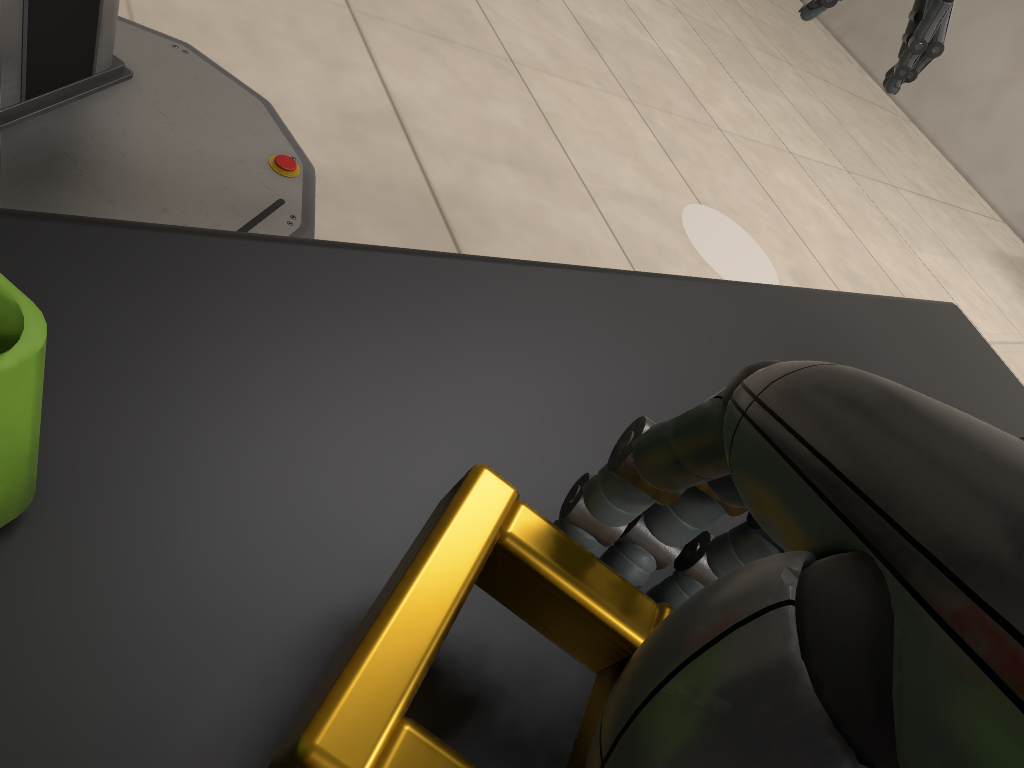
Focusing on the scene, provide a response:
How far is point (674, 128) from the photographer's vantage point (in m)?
2.790

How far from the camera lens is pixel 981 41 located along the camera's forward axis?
5531 millimetres

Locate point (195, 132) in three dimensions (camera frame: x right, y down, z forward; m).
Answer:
(-0.458, -0.364, 0.985)

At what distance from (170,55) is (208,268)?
3.246 feet

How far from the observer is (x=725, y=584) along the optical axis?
0.090 m

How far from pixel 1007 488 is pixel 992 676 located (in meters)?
0.023

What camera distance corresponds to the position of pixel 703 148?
283.1 cm

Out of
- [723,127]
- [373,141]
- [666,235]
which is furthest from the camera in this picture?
[723,127]

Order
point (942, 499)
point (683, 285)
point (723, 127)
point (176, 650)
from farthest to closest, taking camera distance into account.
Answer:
point (723, 127) > point (683, 285) > point (176, 650) > point (942, 499)

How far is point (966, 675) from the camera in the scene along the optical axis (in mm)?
62

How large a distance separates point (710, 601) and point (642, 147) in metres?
2.612

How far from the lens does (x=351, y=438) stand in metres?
0.264

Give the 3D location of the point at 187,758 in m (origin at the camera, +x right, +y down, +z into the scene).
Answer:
(-0.086, 0.099, 0.181)

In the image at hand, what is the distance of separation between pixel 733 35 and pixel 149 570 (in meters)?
4.941

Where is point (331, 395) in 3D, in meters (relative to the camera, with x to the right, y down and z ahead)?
(-0.072, 0.005, 0.271)

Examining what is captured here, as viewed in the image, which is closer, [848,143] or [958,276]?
[958,276]

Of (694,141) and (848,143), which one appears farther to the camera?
(848,143)

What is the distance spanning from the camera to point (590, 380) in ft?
1.186

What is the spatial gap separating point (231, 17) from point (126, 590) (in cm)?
182.5

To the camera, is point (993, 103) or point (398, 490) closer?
point (398, 490)

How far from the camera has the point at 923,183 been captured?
4.703 meters

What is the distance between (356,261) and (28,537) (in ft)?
0.580

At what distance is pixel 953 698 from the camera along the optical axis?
2.46 inches
